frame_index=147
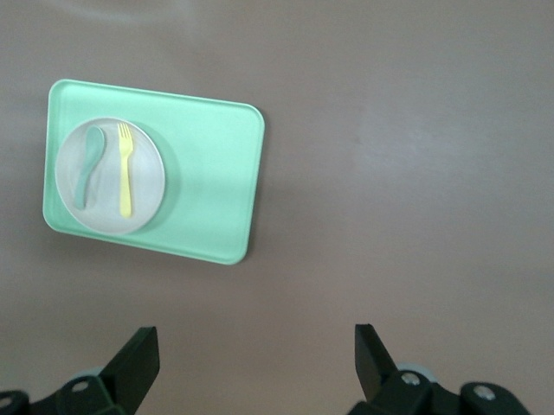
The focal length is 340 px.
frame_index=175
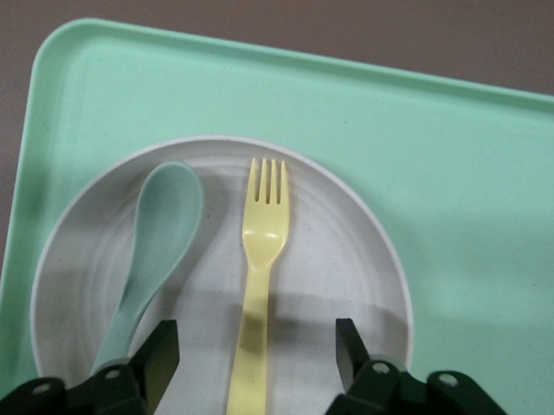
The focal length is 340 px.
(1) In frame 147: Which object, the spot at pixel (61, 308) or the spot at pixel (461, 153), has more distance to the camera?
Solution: spot at pixel (61, 308)
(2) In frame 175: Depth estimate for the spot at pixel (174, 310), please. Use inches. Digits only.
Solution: 7.6
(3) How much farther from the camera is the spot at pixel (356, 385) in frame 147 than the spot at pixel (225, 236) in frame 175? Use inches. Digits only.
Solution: 15.1
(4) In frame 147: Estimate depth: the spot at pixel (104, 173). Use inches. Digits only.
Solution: 22.8
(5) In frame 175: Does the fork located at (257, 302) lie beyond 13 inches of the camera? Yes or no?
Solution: No
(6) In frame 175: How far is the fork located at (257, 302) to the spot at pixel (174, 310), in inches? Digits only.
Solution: 2.0
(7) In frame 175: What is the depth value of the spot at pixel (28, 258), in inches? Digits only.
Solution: 7.6
